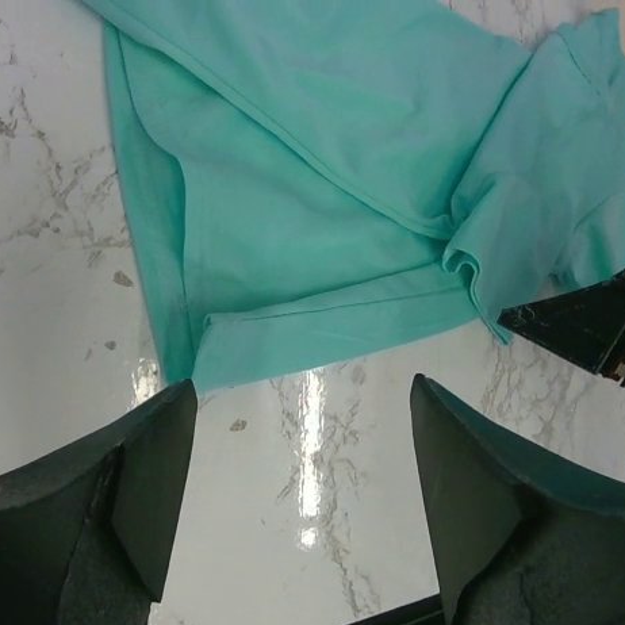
distance camera the teal cloth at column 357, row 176
(Unit: inches)
Answer:
13.9 in
My fingers vs the teal cloth: how far apart, left to right, in inches?
Answer:
1.4 in to the right
